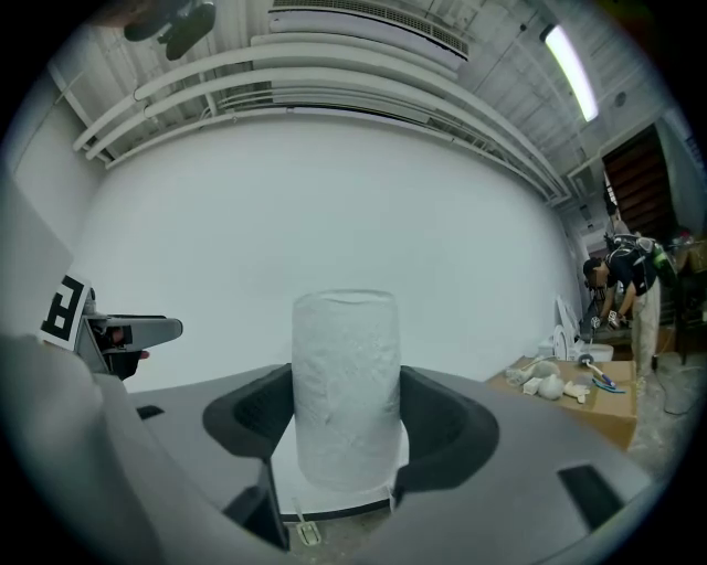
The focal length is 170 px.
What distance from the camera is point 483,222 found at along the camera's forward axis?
3.326 ft

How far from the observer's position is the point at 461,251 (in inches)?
34.92

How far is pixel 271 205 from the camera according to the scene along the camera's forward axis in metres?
0.701

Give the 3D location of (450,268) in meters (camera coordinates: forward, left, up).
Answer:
(0.837, -0.523, 0.074)

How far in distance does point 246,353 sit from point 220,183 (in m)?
0.869

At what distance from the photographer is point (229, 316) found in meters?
0.572

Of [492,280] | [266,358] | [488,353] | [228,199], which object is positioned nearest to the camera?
[266,358]

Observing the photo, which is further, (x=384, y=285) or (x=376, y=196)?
(x=376, y=196)

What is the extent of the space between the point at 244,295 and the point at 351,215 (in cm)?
59.8

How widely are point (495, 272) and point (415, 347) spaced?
806 millimetres

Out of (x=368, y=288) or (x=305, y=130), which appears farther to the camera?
(x=305, y=130)

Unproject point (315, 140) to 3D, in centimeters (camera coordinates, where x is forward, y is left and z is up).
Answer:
(84.7, 24.7, 89.4)

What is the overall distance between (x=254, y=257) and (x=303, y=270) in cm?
22.1

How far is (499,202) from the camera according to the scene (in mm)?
1165

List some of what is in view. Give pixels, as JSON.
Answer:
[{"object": "person", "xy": [630, 288]}]

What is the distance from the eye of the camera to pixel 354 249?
29.02 inches

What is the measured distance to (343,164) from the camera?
0.841 metres

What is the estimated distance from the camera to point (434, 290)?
0.784m
